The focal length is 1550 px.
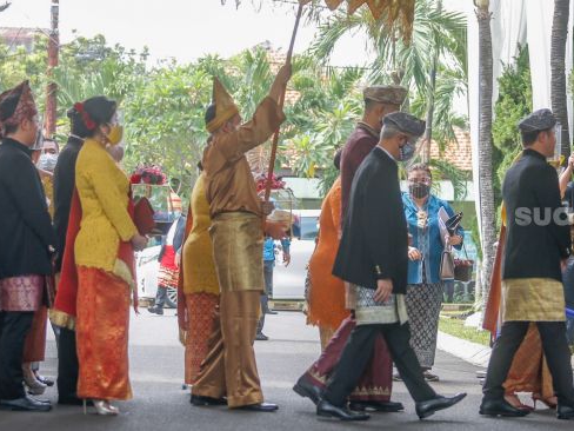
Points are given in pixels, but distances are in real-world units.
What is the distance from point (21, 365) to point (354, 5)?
11.6ft

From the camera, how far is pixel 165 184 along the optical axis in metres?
11.5

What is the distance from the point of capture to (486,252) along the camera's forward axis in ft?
63.1

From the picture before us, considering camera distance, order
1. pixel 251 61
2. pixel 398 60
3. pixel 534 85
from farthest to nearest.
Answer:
1. pixel 251 61
2. pixel 398 60
3. pixel 534 85

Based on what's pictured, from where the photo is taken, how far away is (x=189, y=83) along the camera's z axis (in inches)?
1926

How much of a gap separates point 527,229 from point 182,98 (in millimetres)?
38716

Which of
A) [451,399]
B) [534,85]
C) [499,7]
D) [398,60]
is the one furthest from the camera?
[398,60]

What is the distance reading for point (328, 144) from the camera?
4270 centimetres

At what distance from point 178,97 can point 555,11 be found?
106 feet

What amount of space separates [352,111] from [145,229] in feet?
106

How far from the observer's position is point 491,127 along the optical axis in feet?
65.1

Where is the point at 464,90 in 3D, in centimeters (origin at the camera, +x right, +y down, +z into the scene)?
(415, -293, 3620)

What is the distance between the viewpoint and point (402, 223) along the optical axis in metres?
10.0

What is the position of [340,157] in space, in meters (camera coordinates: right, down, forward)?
(0.39, -0.42, 11.25)

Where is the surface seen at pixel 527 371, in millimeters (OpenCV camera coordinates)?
(1617, 1048, 10381)

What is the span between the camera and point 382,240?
9841mm

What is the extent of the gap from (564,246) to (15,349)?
364 centimetres

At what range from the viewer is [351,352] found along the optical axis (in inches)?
388

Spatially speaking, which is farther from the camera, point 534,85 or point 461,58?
point 461,58

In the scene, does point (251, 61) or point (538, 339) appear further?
point (251, 61)

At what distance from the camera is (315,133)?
143 feet

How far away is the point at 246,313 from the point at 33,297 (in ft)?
4.60

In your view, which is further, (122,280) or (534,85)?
(534,85)
